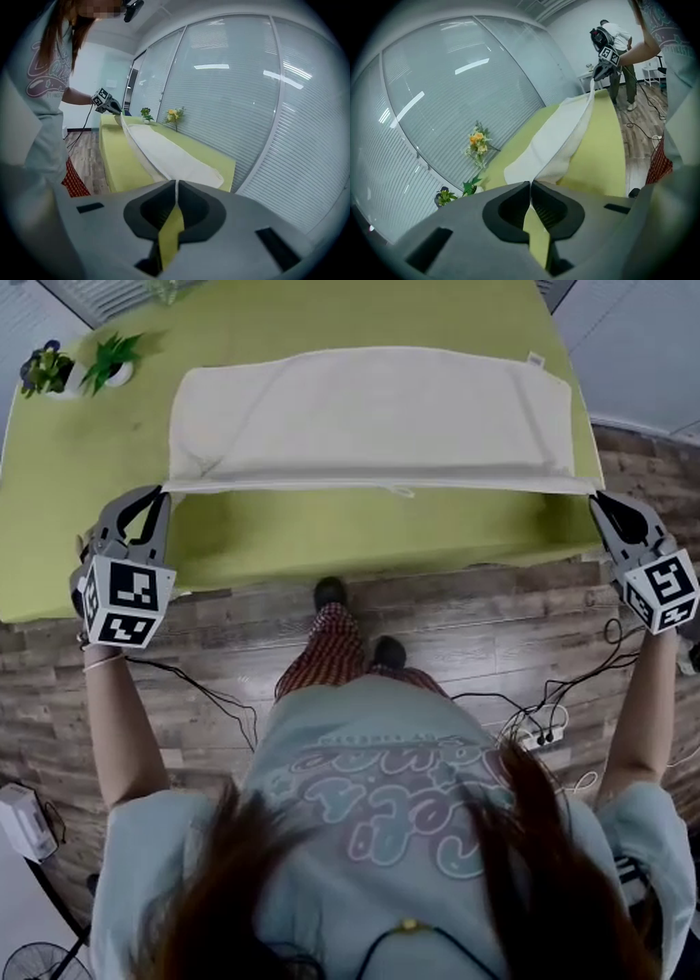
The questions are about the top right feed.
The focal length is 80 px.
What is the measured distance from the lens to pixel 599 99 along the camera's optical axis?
12.64 inches

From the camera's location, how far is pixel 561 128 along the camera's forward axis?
12.73 inches

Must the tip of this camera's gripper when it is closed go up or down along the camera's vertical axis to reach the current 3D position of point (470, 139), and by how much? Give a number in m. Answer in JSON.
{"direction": "up", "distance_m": 0.056}

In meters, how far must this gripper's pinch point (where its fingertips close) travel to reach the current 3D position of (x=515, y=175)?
0.195

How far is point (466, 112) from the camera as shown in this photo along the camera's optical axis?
44.9 centimetres

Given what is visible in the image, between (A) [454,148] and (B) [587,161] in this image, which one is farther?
(A) [454,148]

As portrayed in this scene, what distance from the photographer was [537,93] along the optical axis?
0.829 metres

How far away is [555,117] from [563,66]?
180.1 cm

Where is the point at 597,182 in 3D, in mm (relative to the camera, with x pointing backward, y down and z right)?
(-127, 85, 142)

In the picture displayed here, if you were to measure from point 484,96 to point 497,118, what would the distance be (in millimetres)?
187

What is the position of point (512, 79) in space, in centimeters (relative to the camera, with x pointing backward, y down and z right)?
(-64.9, -55.5, -13.7)

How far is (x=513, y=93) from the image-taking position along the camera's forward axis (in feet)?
2.166

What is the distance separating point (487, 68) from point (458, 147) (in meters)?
0.650

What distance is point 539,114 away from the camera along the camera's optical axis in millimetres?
663

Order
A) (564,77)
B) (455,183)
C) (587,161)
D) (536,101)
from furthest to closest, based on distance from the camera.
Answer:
(564,77), (536,101), (455,183), (587,161)

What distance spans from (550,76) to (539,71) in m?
0.225

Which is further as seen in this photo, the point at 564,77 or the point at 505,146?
the point at 564,77

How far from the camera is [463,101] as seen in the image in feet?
1.421

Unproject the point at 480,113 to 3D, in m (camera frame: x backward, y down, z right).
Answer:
(-0.505, -0.179, -0.327)

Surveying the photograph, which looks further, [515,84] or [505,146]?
[515,84]

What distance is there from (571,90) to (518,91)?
1409 mm

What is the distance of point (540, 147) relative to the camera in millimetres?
314

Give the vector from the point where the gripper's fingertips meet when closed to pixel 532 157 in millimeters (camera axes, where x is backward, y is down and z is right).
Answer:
(-195, 13, 8)

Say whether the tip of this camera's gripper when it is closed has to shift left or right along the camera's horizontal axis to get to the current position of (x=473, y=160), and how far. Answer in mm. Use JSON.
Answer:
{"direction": "left", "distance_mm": 319}

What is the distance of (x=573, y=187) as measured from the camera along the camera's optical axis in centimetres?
15.1

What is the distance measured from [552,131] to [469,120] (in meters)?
0.506

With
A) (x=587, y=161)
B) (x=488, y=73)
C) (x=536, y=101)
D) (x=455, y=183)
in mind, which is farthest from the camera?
(x=536, y=101)
